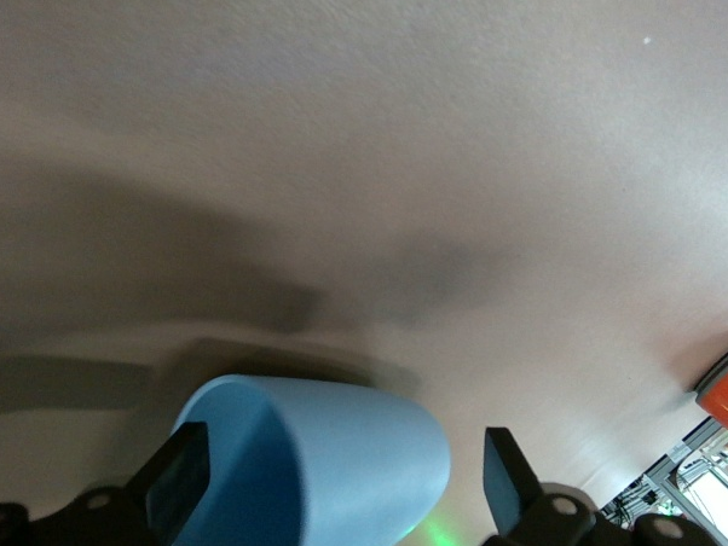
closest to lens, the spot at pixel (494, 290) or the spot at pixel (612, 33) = the spot at pixel (612, 33)
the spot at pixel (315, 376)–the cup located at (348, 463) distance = 7 cm
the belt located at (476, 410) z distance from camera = not in this picture
